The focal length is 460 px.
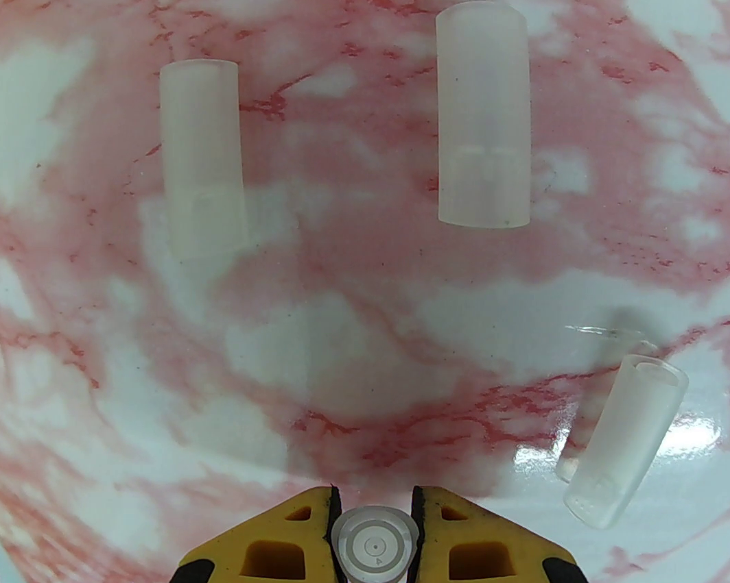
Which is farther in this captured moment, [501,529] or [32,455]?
[32,455]

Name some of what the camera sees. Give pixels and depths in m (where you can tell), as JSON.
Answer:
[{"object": "marble table", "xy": [359, 353], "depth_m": 0.092}, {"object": "clear cap", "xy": [376, 548]}]

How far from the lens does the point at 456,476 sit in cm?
9.6

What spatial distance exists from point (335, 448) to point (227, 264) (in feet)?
0.151

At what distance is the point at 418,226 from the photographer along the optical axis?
8.3 centimetres

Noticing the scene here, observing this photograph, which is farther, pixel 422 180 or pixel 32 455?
pixel 32 455

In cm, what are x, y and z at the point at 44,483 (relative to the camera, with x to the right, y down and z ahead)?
(-12.6, 7.6, 13.4)

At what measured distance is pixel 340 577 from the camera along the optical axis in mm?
67

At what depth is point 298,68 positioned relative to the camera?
0.258 feet

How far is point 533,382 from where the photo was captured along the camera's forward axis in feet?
0.285

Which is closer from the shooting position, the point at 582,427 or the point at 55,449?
the point at 582,427

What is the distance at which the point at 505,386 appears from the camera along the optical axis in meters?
0.088

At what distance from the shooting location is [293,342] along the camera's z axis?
0.094 meters

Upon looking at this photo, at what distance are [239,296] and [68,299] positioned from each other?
54 millimetres

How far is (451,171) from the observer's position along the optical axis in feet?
0.232

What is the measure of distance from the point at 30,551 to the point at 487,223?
0.271 m

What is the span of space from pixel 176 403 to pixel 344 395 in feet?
0.142

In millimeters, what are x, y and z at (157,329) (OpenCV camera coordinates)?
(-48, 9, 100)
